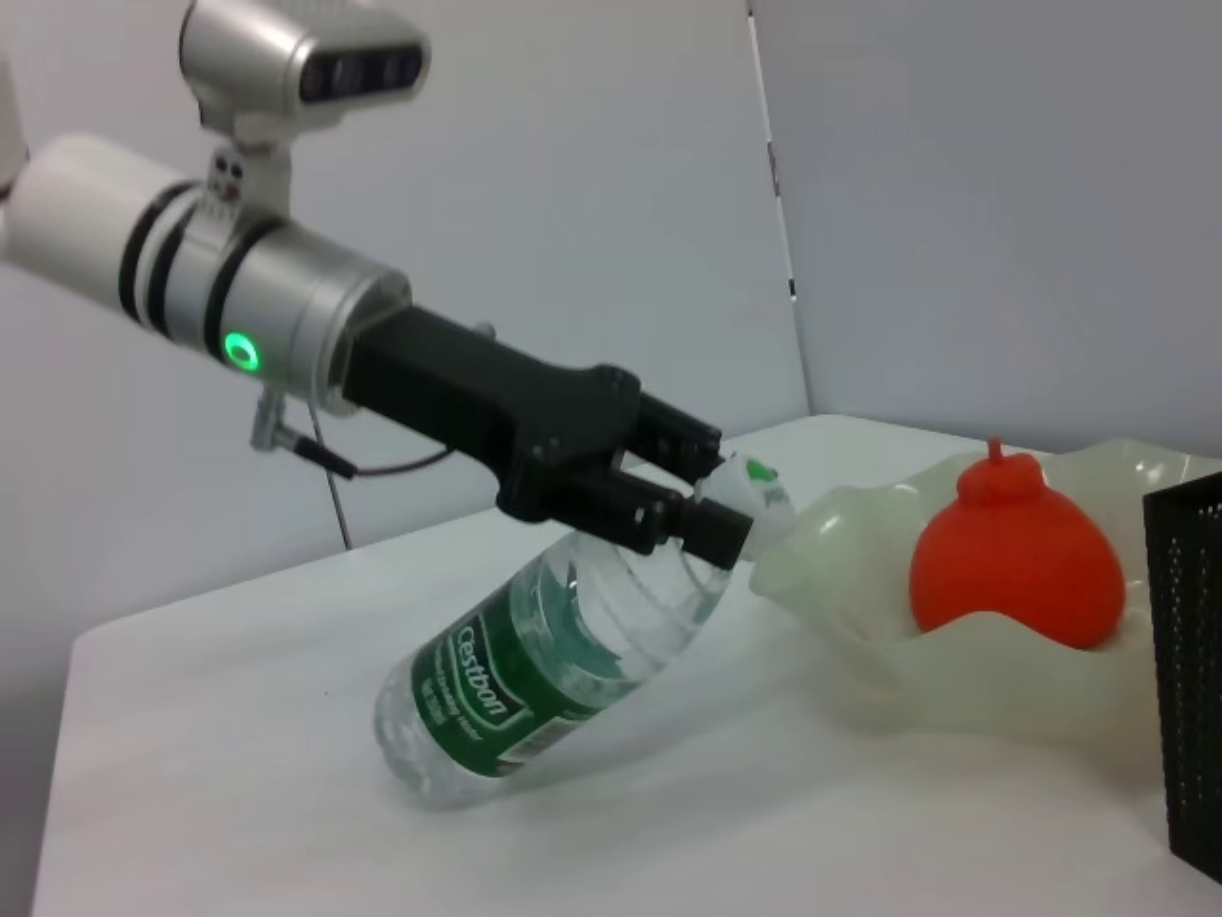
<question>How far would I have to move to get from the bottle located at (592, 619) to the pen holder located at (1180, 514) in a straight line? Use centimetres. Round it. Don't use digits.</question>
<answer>eighteen centimetres</answer>
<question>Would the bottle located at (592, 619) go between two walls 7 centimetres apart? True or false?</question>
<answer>true</answer>
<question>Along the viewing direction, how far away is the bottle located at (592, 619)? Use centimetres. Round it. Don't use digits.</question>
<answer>thirty-eight centimetres</answer>
